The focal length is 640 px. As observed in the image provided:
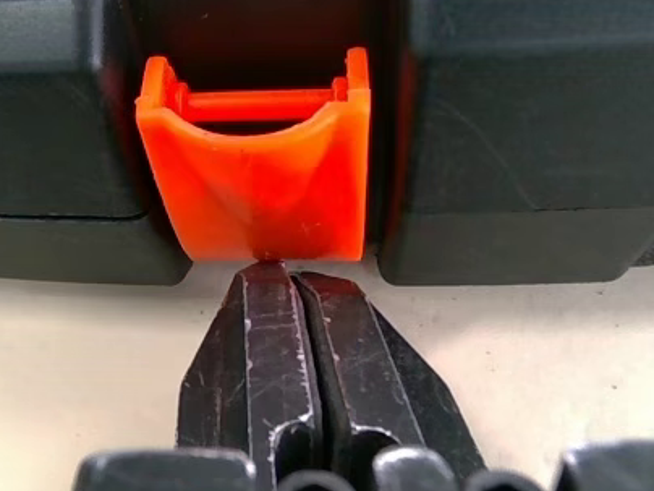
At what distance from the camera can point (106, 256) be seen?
0.097 metres

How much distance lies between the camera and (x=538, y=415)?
10.6 centimetres

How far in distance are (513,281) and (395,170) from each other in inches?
1.33

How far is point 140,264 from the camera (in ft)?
0.324

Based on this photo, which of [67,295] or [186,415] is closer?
[186,415]

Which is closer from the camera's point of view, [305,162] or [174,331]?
[305,162]

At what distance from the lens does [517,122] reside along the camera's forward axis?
0.073m

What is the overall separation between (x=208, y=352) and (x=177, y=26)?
3.8 cm

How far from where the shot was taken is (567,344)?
0.112 metres

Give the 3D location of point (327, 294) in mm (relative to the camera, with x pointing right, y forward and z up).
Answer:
(0, 86, -6)

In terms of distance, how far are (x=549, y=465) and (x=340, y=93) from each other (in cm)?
6.6

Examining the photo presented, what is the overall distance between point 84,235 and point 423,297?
2.29 inches

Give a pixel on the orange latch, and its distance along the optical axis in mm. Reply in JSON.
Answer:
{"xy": [250, 172], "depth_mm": 73}

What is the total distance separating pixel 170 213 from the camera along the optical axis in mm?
84

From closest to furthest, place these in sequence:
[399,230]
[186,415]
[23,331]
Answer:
1. [186,415]
2. [399,230]
3. [23,331]

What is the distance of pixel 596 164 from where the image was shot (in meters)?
0.079

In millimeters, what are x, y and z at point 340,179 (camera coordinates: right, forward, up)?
(1, 77, 8)

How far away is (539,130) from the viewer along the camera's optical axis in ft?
0.244
